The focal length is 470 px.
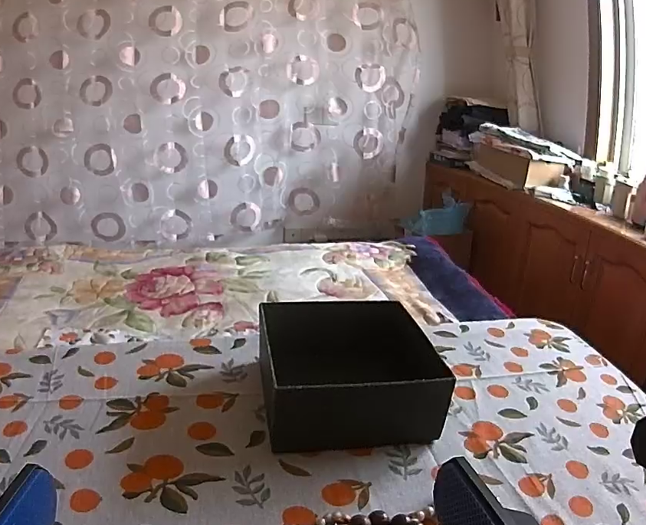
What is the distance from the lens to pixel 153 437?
0.305 meters

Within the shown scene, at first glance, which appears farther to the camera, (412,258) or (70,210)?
(70,210)

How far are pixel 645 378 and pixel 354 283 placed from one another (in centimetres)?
98.0

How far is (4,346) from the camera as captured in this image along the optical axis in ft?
2.588

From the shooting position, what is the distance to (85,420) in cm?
31.2

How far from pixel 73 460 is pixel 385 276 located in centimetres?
118.6

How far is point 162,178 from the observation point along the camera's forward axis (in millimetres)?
2054

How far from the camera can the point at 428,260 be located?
4.914 feet

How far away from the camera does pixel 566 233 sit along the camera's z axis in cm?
154.4

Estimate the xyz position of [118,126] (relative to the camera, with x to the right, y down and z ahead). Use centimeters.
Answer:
(-88.2, -63.8, 190.9)

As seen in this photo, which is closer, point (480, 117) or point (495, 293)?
point (495, 293)

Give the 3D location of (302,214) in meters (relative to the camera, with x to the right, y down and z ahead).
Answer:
(-0.098, -0.237, 2.309)

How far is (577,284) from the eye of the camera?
1.500 m

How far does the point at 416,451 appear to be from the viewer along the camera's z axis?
0.318m

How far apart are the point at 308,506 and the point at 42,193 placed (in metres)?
2.112

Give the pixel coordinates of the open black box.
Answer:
[355, 375]

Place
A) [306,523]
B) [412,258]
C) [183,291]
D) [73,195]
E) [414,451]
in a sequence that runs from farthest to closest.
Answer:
[73,195], [412,258], [183,291], [414,451], [306,523]

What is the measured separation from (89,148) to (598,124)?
7.392ft
